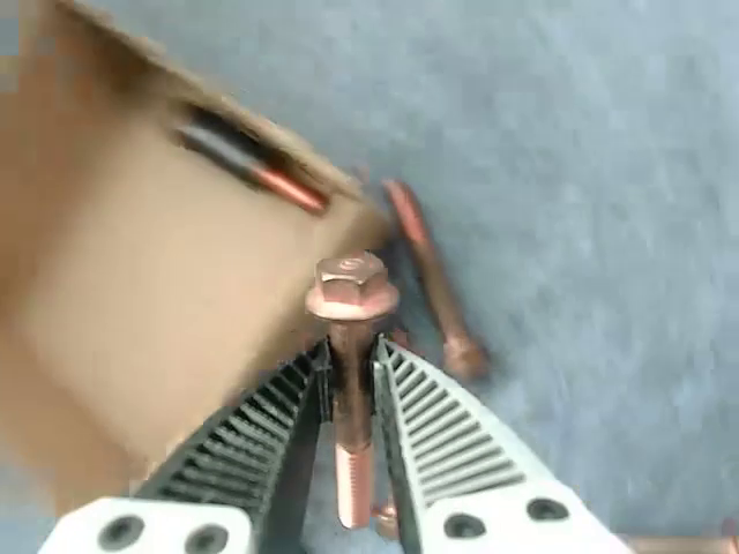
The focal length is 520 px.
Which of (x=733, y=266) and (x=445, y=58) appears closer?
(x=733, y=266)

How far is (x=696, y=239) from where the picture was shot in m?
0.179

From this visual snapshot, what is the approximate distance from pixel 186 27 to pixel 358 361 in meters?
0.194

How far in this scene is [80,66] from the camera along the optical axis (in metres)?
0.217

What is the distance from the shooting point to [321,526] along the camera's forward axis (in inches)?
8.23

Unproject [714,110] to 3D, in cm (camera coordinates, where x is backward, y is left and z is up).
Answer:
(-17.9, -11.9, 5.7)

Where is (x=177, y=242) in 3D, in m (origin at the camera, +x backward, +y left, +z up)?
(-0.234, 0.086, 0.015)

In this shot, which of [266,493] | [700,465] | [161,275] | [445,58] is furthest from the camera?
[161,275]

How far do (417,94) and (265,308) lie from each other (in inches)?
4.25

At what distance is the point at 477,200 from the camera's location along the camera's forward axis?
200 mm

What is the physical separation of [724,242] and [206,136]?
0.195 m

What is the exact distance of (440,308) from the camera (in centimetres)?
19.3

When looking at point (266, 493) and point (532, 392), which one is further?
point (532, 392)

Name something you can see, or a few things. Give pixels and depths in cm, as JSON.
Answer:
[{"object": "copper bolt", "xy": [352, 298], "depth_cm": 11.9}, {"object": "cardboard box", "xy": [163, 313], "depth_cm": 23.4}]

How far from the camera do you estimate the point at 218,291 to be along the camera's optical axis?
0.227m

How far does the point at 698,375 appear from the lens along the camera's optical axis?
176 mm

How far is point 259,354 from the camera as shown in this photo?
16.6 cm

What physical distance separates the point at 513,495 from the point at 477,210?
13.7 centimetres
